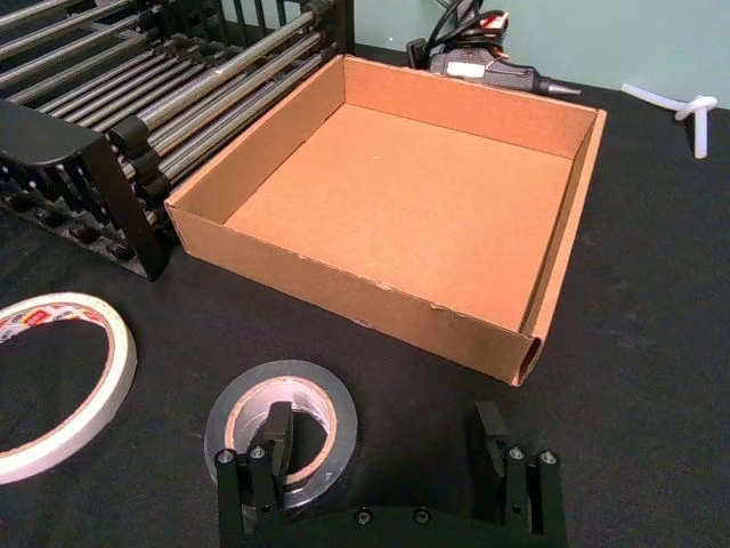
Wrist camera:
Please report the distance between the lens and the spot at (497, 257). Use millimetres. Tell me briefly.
The estimated depth of the spot at (497, 257) from the camera is 260 millimeters.
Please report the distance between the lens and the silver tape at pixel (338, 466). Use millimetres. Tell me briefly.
The estimated depth of the silver tape at pixel (338, 466) from the camera is 169 millimeters.
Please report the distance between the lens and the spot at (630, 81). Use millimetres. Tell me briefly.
The estimated depth of the spot at (630, 81) from the camera is 378 millimeters.
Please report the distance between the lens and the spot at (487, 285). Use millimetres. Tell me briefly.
The estimated depth of the spot at (487, 285) from the camera is 246 millimeters.
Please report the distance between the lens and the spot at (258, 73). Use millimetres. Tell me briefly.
The estimated depth of the spot at (258, 73) from the camera is 283 millimeters.
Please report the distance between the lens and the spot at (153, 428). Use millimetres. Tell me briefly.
The estimated depth of the spot at (153, 428) from the camera is 198 millimeters.
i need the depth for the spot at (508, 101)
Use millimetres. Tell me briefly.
Seen from the camera, the spot at (508, 101) lies at a depth of 315 millimeters.
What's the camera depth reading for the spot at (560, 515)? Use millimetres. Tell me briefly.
The z-distance from the camera to the spot at (560, 515) is 140 millimeters.
